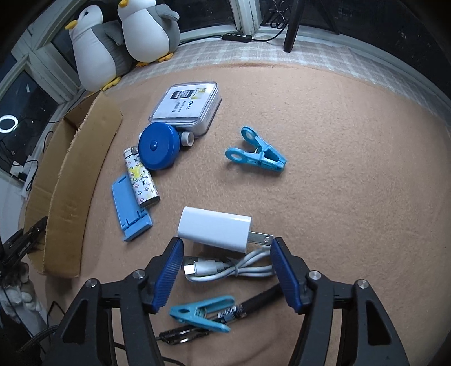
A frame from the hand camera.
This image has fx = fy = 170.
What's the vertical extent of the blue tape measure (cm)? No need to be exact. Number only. 3
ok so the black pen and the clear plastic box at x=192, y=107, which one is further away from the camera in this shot clear plastic box
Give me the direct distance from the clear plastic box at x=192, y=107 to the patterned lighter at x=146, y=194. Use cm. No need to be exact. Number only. 10
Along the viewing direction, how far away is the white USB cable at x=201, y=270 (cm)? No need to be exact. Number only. 12
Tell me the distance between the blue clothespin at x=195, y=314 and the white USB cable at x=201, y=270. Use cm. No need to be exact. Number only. 4
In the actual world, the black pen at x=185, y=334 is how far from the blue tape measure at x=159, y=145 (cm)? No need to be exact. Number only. 18
